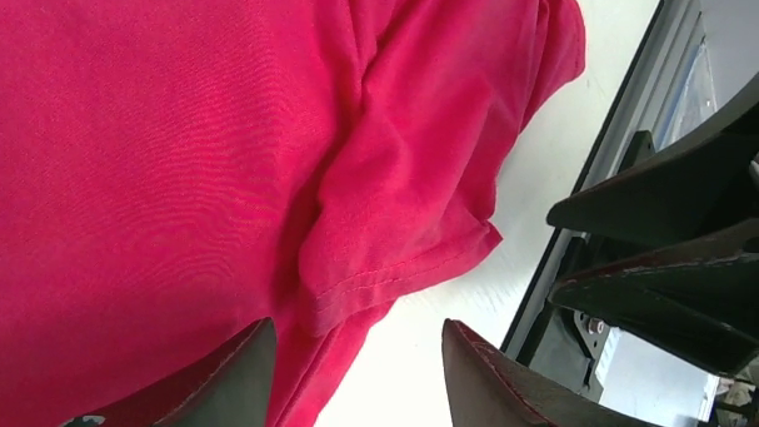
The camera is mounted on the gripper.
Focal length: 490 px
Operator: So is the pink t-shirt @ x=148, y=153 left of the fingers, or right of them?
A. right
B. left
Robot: B.
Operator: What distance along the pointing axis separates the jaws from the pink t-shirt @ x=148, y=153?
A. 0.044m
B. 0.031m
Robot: B.
